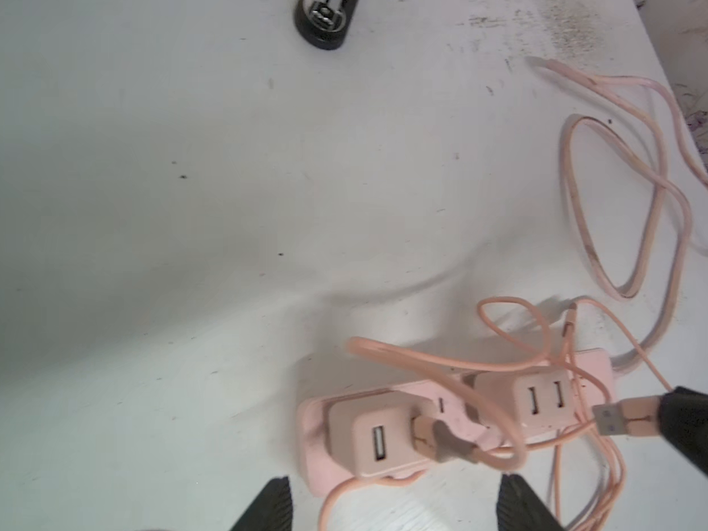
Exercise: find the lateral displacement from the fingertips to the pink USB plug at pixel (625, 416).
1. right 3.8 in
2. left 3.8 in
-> 1
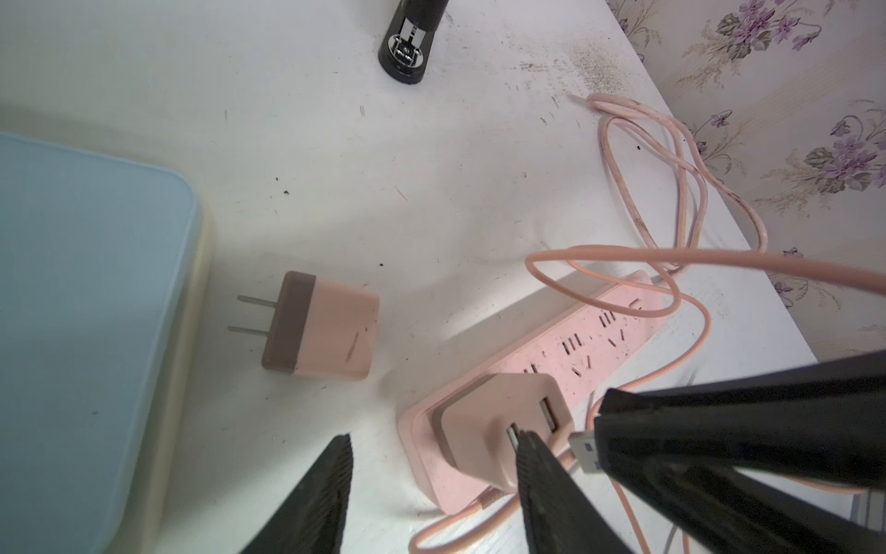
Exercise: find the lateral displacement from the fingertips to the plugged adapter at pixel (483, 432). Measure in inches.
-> right 0.6 in
